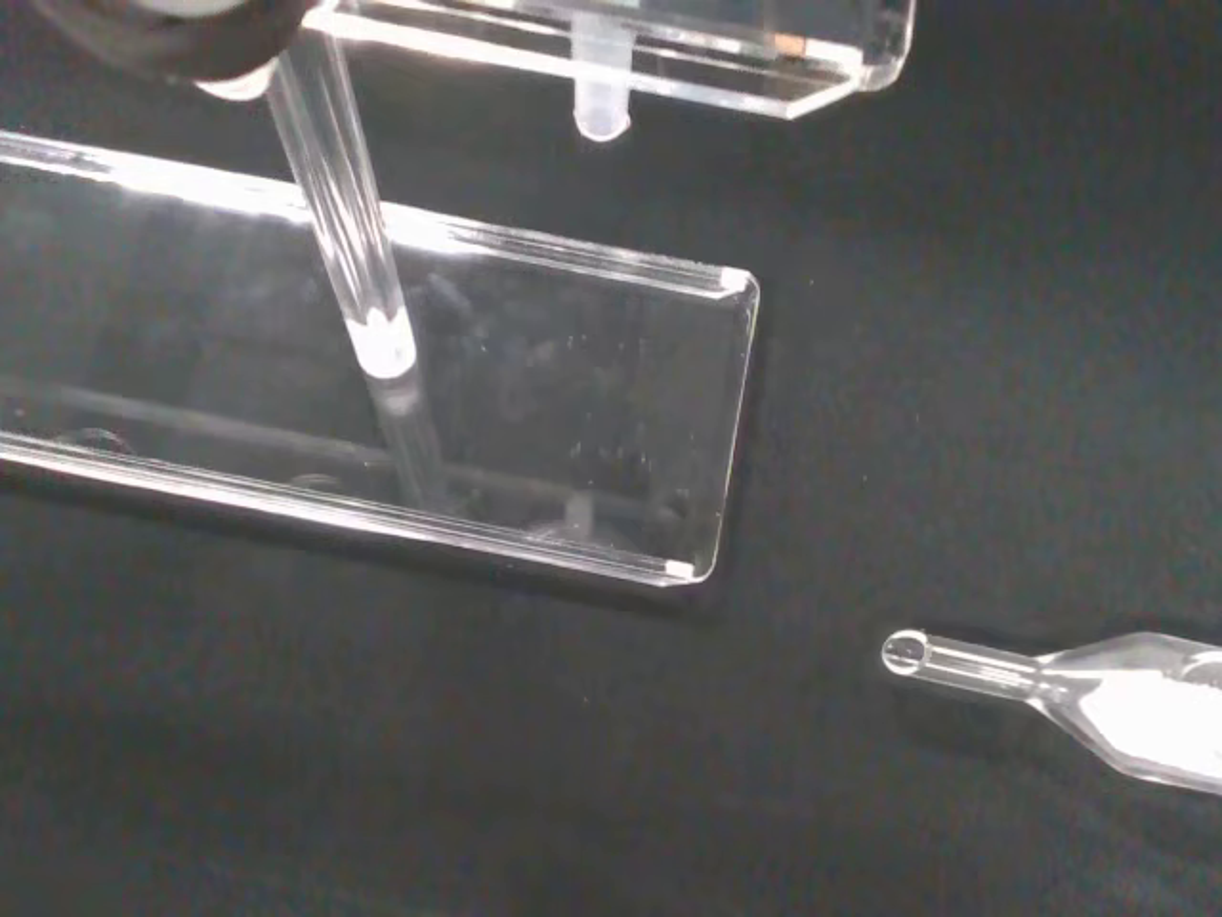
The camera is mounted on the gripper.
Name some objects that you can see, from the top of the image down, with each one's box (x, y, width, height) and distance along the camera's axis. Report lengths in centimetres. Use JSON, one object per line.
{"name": "translucent plastic tube", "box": [571, 13, 63, 130], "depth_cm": 21.9}
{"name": "clear plastic tray", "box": [0, 132, 758, 454], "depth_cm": 32.8}
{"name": "clear glass flask", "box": [882, 630, 340, 163], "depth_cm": 29.6}

